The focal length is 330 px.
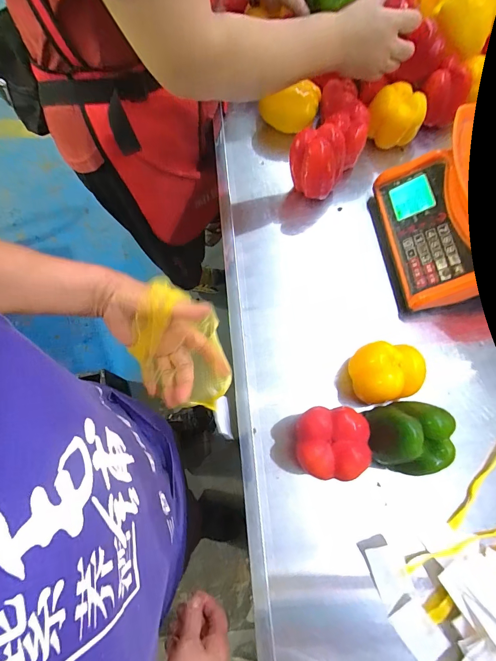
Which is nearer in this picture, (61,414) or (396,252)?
(61,414)

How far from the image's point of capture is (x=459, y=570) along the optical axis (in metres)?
0.38

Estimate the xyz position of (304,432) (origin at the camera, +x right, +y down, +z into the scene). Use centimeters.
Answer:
(6.5, 11.7, 37.6)

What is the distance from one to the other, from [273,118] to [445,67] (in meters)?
0.30

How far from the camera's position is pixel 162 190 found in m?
0.61

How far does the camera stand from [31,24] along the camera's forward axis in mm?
430

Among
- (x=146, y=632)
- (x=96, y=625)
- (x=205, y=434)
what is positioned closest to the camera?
(x=96, y=625)

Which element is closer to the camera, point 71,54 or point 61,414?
point 61,414

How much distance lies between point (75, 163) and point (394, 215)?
0.55 metres

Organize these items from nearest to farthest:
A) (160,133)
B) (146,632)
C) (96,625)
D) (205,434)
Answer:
(96,625)
(146,632)
(160,133)
(205,434)

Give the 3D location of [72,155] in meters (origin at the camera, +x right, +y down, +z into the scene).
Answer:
(-0.302, -0.302, 0.561)

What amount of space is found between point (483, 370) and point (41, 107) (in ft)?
2.57

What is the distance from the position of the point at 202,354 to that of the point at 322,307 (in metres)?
0.46

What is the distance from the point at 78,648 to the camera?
150mm

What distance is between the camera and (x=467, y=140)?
18.43 inches

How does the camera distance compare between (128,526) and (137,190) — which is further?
(137,190)

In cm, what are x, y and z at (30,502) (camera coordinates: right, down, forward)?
(-10.1, 8.0, 15.2)

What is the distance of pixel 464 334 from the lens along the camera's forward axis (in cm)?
49.6

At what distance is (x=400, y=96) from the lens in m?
0.56

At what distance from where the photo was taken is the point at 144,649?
0.20m

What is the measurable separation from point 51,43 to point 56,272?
320mm

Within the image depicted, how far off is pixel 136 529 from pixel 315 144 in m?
0.52

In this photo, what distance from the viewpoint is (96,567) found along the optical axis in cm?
17.0
